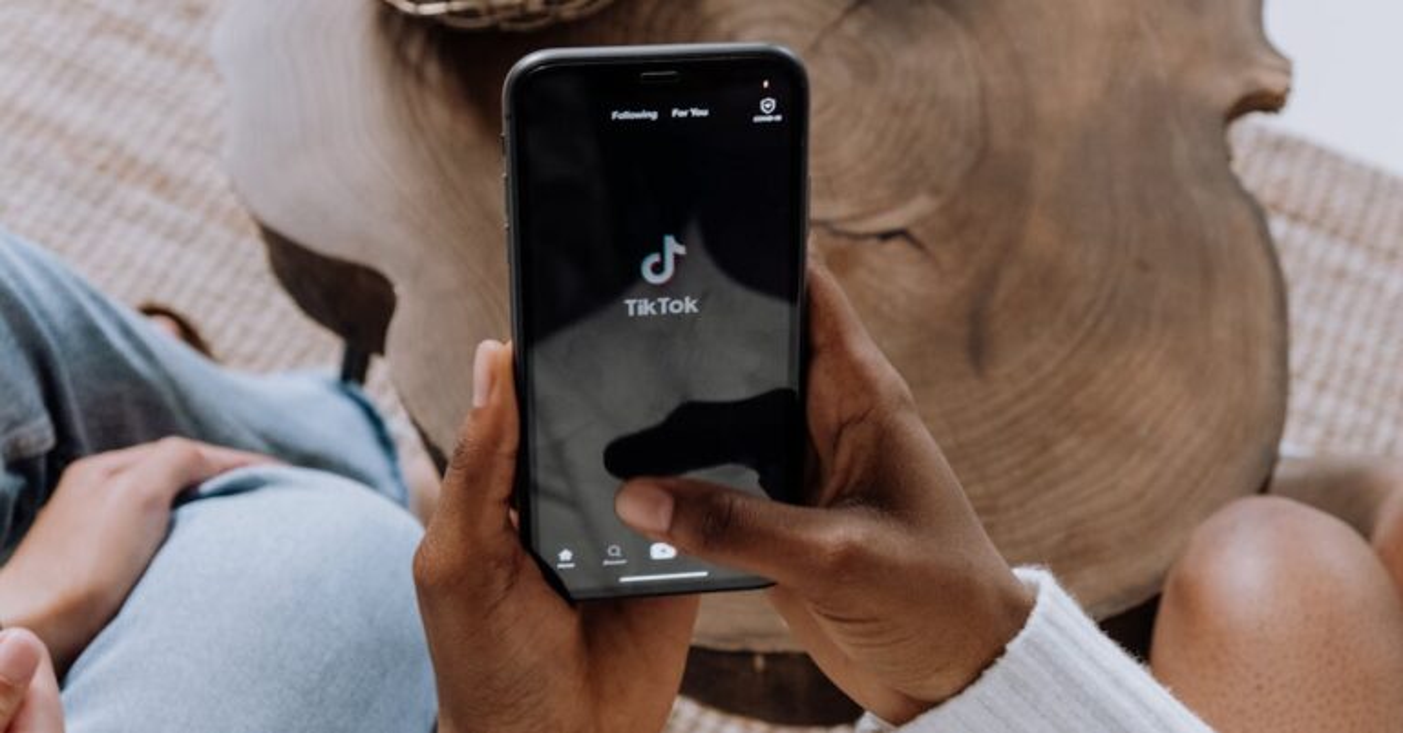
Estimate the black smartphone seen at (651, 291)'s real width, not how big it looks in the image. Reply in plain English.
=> Close to 7.7 cm.
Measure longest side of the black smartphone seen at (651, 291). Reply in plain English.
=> It measures roughly 14.6 cm.
